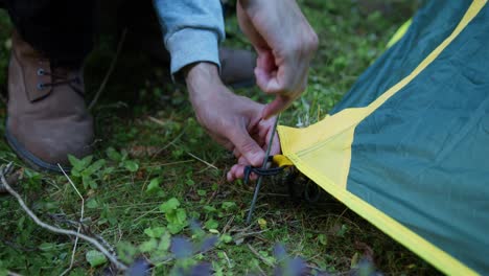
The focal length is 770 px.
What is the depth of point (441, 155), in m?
0.829
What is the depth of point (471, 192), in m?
0.790
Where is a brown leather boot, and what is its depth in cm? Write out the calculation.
Position in the image: (45, 110)
Edges: (16, 32), (64, 168)
Apparent size = √((64 − 16)² + (168 − 32)²) = 144 px
Real size ≈ 19.0 cm
Distance = focal length × real size / apparent size = 770 × 19.0 / 144 = 101.6 cm
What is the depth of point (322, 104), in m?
1.124
